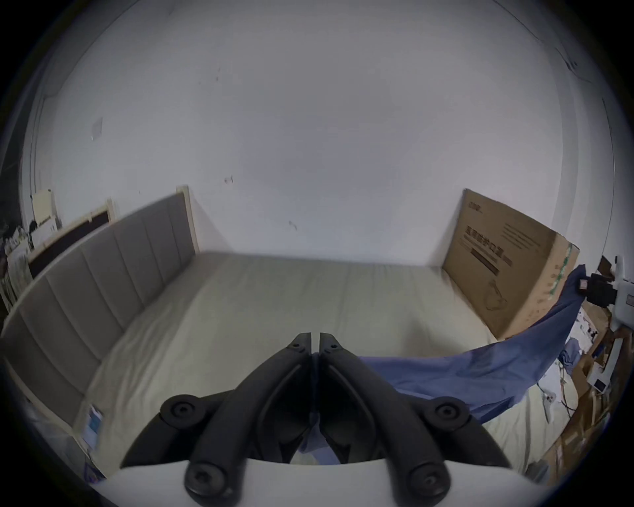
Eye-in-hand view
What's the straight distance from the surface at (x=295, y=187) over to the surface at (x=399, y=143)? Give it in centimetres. 54 cm
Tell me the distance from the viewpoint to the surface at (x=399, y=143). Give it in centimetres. 73 cm
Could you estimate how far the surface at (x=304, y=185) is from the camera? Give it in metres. 0.84 m
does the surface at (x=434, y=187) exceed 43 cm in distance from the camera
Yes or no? yes
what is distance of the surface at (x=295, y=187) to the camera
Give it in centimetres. 85 cm
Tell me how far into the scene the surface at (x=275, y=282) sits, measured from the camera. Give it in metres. 0.79 m
